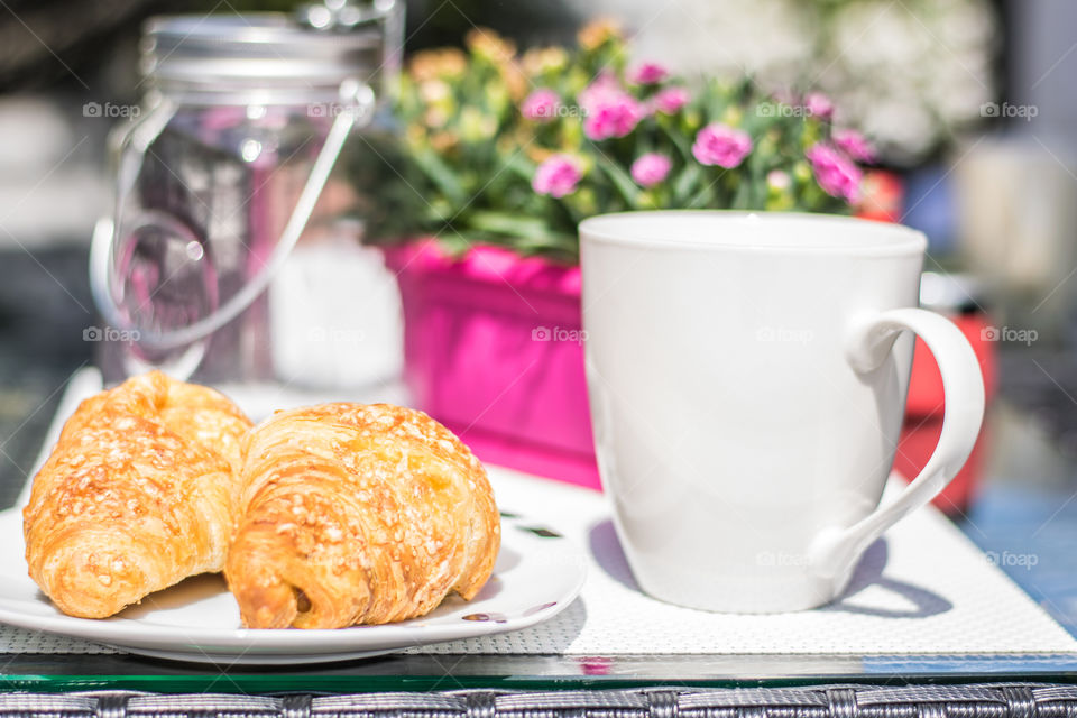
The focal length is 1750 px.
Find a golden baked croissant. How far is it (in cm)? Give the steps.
Pixel: (357, 519)
Edge pixels: (233, 540), (491, 495)
Span in pixels = √((491 − 233)² + (540 − 495)²) = 262 px
Actual span ≈ 7.0 cm
Depth = focal length × actual span / span in pixels = 1750 × 7.0 / 262 = 46.8 cm
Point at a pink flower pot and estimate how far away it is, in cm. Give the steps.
Pixel: (498, 356)
Edge pixels: (426, 241), (597, 488)
Span in pixels = √((597 − 426)² + (488 − 241)²) = 300 px
Actual span ≈ 11.2 cm
Depth = focal length × actual span / span in pixels = 1750 × 11.2 / 300 = 65.3 cm
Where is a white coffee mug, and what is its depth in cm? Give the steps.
Pixel: (758, 396)
Edge pixels: (748, 214), (772, 611)
Span in pixels = √((772 − 748)² + (611 − 214)²) = 398 px
Actual span ≈ 11.7 cm
Depth = focal length × actual span / span in pixels = 1750 × 11.7 / 398 = 51.4 cm
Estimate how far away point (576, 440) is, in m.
0.638
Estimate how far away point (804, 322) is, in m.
0.498
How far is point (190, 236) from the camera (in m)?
0.725
